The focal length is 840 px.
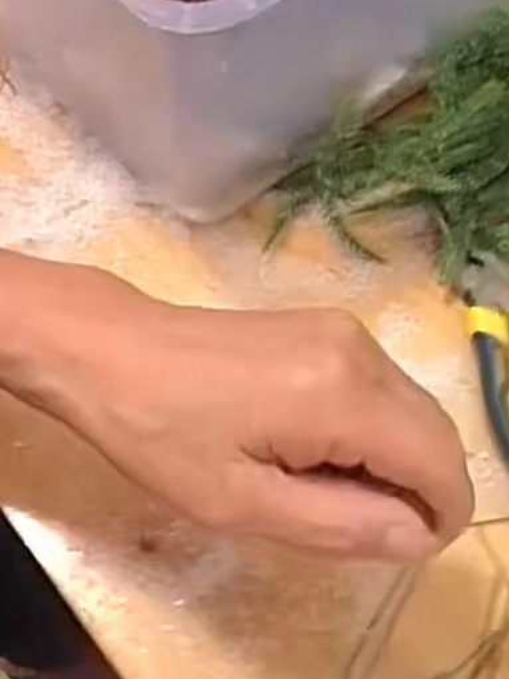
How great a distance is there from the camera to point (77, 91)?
43.8 cm

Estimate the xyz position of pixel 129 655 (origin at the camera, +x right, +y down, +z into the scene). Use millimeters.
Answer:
(-47, 117, 308)

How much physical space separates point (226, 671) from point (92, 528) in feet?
0.254

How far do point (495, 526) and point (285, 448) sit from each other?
0.146 meters

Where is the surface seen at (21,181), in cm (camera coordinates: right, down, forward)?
(-11.9, -8.0, 42.2)

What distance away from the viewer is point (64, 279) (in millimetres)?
268

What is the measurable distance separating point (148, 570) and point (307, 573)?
62 mm

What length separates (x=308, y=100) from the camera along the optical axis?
1.328ft

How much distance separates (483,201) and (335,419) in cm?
21.7

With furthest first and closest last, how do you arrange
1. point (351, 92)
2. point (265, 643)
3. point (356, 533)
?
point (351, 92) → point (265, 643) → point (356, 533)

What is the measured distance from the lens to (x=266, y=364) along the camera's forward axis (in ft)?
0.750

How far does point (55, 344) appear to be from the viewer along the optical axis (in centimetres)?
24.3

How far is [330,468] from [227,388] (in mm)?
37

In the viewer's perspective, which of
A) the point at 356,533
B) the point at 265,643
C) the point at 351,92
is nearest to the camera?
the point at 356,533

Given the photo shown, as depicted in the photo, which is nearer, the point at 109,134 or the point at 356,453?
the point at 356,453

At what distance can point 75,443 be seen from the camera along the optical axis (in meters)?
0.344

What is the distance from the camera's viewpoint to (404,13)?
0.432m

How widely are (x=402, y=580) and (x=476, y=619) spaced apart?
31 mm

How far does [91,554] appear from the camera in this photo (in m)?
0.330

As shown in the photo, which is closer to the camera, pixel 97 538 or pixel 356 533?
pixel 356 533

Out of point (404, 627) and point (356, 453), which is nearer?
point (356, 453)

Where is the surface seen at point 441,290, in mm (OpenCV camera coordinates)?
(86, -23, 390)

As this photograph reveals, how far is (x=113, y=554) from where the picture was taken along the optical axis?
1.077ft
